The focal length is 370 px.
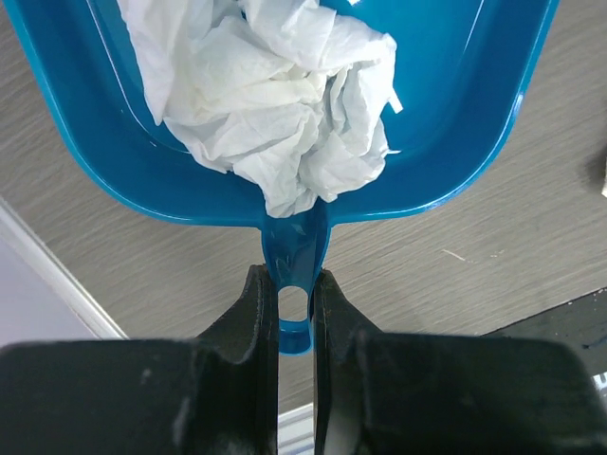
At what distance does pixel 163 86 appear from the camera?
8.3 centimetres

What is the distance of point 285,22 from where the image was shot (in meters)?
0.08

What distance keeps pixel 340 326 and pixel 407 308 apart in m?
0.29

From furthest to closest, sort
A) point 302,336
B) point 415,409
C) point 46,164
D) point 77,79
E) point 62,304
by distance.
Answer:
point 62,304 > point 46,164 > point 302,336 > point 77,79 > point 415,409

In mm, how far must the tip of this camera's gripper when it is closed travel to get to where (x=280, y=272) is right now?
25

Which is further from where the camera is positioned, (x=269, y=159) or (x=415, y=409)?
(x=269, y=159)

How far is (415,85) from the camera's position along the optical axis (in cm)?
10.8

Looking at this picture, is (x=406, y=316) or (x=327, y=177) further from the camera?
(x=406, y=316)

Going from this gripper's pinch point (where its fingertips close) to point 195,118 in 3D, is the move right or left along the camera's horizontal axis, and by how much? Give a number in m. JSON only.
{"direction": "left", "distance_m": 0.023}

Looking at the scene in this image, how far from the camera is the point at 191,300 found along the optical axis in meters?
0.35

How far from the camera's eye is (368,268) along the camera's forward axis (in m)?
0.34

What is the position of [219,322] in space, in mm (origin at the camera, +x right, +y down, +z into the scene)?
(-20, 22, 89)

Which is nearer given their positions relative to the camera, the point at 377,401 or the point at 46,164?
the point at 377,401

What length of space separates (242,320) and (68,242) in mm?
306

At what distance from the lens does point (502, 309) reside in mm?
355

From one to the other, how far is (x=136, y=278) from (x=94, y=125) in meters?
0.27

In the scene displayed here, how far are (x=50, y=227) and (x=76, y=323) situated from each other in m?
0.10

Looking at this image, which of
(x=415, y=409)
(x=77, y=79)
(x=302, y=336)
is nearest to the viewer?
(x=415, y=409)

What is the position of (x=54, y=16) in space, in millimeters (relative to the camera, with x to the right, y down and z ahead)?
(-57, -48, 84)

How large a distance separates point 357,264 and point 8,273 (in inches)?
12.64

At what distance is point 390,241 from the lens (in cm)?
32.5

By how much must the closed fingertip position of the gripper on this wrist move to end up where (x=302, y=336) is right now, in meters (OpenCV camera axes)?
(0.002, 0.026, 0.002)

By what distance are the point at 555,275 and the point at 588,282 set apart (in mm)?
34

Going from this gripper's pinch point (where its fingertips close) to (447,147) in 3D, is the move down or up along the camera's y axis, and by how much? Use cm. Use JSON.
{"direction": "up", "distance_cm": 4.2}

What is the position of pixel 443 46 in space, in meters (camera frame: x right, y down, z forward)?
(0.039, -0.051, 0.103)

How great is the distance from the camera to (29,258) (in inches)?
13.11

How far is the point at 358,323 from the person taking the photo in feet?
0.29
